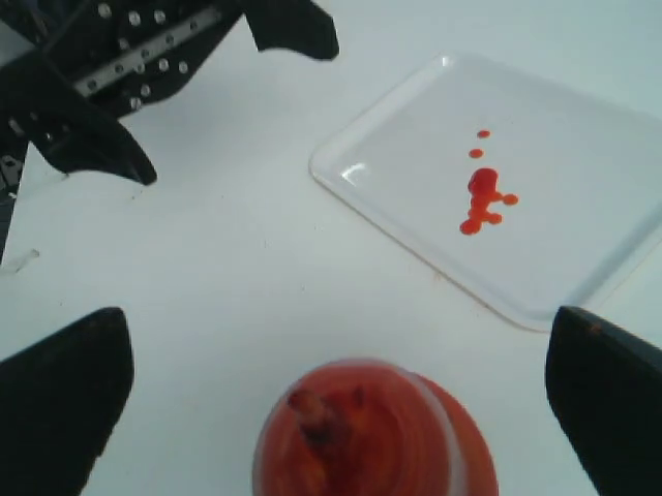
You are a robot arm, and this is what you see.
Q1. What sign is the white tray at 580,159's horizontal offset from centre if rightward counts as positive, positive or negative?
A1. positive

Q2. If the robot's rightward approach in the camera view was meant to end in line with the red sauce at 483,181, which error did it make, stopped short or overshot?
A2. stopped short

